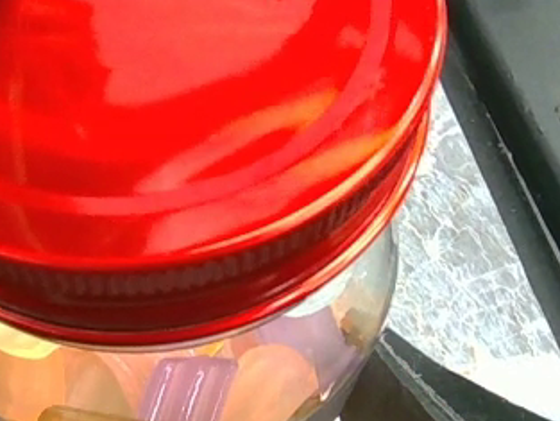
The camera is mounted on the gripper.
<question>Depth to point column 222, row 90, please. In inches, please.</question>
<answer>Its depth is about 2.5 in.</answer>
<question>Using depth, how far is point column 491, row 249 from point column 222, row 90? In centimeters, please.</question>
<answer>About 16.5 cm.</answer>
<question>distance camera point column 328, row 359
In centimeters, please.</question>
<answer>8.5 cm from the camera.</answer>
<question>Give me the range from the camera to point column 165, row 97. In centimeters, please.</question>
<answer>The depth is 6.4 cm.</answer>
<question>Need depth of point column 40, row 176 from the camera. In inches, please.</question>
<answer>It's roughly 2.3 in from the lens.</answer>
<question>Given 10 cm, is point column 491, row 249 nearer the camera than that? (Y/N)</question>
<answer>N</answer>
